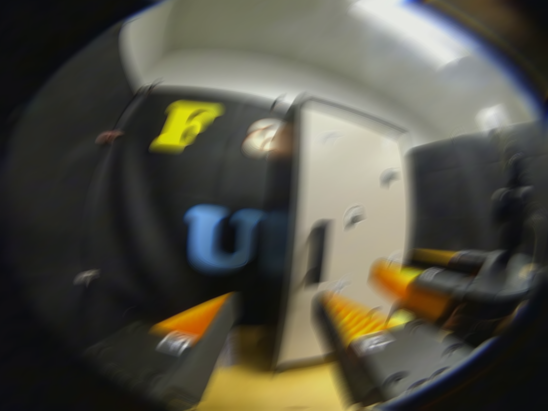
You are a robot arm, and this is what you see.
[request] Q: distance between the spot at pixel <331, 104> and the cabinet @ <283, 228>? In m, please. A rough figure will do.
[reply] 0.41 metres
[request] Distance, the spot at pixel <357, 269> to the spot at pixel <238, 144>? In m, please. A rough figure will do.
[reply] 0.78 metres
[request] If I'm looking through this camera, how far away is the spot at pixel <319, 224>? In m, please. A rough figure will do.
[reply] 0.35 metres
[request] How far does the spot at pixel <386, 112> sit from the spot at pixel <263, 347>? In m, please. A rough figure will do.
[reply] 2.18 metres
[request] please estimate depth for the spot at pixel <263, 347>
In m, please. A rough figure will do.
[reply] 0.57 metres
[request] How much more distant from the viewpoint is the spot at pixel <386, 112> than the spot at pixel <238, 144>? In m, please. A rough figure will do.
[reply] 0.50 metres
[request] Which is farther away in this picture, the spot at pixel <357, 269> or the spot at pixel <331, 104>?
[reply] The spot at pixel <331, 104>
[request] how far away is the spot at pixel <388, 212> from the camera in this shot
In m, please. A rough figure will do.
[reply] 0.41 metres
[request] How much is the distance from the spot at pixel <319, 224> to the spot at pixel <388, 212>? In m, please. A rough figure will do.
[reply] 0.22 metres
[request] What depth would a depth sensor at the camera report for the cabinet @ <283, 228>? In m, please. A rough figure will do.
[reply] 0.42 metres
